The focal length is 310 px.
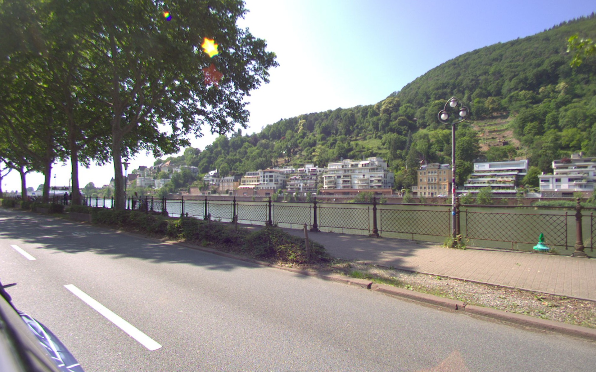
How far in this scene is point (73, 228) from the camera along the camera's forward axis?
1454 cm

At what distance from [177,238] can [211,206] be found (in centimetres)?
611

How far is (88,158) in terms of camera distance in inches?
1669

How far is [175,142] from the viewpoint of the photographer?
29.4 m

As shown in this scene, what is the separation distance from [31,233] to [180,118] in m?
15.6

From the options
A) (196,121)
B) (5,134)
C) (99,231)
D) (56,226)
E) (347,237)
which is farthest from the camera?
(5,134)

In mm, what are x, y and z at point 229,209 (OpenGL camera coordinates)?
(-3192, -1169, -15512)

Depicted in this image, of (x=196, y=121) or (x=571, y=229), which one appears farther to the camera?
(x=196, y=121)

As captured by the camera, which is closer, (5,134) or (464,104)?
(464,104)

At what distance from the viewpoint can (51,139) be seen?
35.2 meters

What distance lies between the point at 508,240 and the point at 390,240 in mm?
3008

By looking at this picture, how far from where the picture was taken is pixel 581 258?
6.69 m

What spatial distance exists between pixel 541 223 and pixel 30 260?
1172 centimetres

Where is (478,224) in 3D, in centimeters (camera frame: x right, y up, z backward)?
(487, -101, -815)

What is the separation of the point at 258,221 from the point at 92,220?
375 inches

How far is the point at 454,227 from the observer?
812 cm

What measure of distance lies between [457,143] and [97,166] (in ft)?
146

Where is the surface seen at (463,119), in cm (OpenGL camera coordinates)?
(444, 166, -807)

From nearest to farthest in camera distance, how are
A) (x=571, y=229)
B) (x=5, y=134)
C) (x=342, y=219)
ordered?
(x=571, y=229)
(x=342, y=219)
(x=5, y=134)

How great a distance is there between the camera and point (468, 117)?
811 cm

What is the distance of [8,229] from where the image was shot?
13.4 meters

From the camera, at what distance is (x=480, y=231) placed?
322 inches

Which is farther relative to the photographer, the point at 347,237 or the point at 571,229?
the point at 347,237
